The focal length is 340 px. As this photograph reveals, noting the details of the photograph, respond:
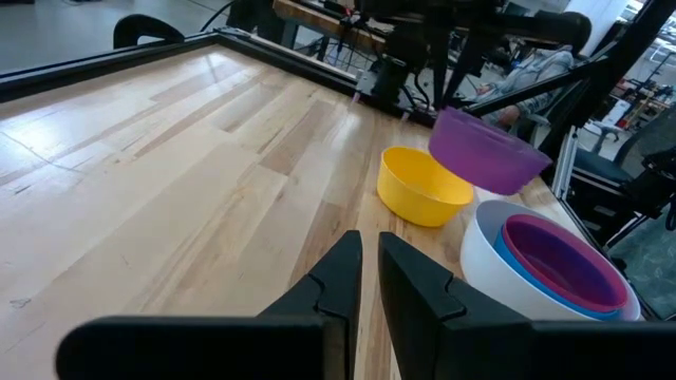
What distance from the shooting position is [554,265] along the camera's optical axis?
1.253 ft

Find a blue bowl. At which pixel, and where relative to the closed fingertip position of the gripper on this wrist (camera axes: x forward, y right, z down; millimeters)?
(550, 290), offset (176, 167, 63)

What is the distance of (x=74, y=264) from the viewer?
21.3 centimetres

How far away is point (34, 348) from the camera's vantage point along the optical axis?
170 mm

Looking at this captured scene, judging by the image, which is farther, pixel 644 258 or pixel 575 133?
pixel 644 258

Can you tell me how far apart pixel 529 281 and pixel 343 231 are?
0.565 feet

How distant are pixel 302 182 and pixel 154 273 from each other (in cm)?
19.2

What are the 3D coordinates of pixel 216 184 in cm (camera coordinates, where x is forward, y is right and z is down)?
(32.8, -12.0, -0.9)

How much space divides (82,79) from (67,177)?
0.222m

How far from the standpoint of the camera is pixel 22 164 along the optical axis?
260mm

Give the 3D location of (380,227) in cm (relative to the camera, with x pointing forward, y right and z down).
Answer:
(37.3, 4.3, 3.7)

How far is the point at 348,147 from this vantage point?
20.28 inches

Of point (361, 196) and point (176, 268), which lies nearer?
point (176, 268)

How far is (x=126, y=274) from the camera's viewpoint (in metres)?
0.221

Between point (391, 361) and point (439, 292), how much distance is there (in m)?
0.204

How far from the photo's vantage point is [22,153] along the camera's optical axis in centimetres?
26.8

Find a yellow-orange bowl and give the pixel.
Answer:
(423, 188)

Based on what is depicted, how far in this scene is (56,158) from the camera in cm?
27.7

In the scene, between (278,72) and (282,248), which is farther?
(278,72)

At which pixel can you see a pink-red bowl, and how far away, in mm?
[560, 254], 381 mm
